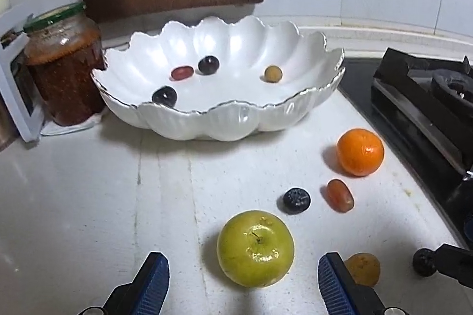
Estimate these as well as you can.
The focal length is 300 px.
<question>how far is it the scalloped white bowl at pixel (229,105) to the glossy green apple at pixel (256,246)
[mm] Format: JSON</question>
<answer>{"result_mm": 105}</answer>
<question>Edge to edge, how wide is the glossy green apple? [mm] Format: JSON</question>
<answer>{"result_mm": 46}</answer>
<question>How far is the glossy green apple from where the picture was taken? [mm] Format: JSON</question>
<answer>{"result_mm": 165}</answer>
<question>What distance separates the blueberry at pixel (295,200) from the orange at pixel (360,148)? [mm] Format: JSON</question>
<answer>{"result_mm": 77}</answer>
